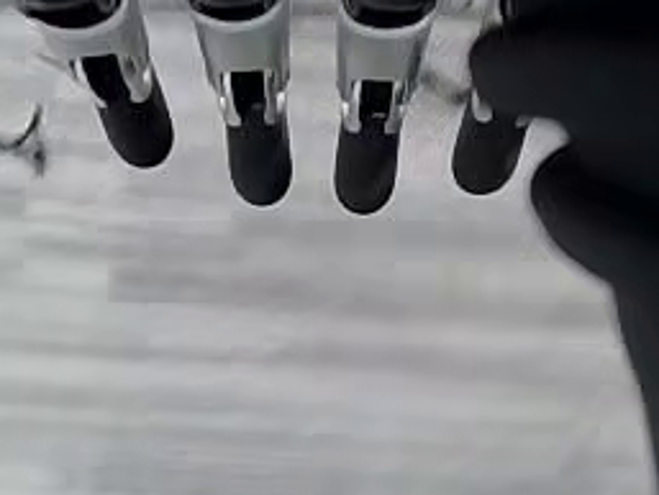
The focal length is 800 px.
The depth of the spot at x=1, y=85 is 71.4 cm.
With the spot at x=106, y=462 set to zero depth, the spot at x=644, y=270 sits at -50.8 cm.
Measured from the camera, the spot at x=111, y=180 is 67.5 cm away.
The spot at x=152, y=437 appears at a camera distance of 58.1 cm.
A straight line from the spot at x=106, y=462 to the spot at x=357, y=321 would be 21.6 cm long.
